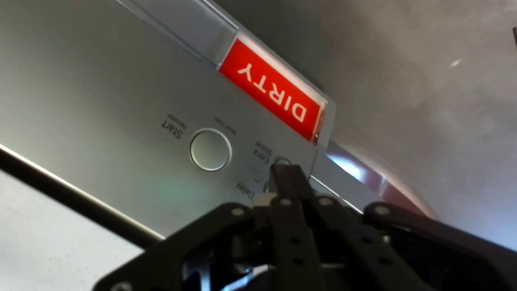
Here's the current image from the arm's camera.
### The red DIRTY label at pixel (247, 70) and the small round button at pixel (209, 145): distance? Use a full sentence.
From the red DIRTY label at pixel (247, 70) to the small round button at pixel (209, 145) it is 0.065 meters.

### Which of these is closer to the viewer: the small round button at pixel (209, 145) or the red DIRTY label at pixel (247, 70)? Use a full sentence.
Weighing the small round button at pixel (209, 145) against the red DIRTY label at pixel (247, 70) for camera distance, the nearer is the small round button.

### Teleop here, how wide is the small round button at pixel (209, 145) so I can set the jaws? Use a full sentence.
The real-world width of the small round button at pixel (209, 145) is close to 0.021 meters.

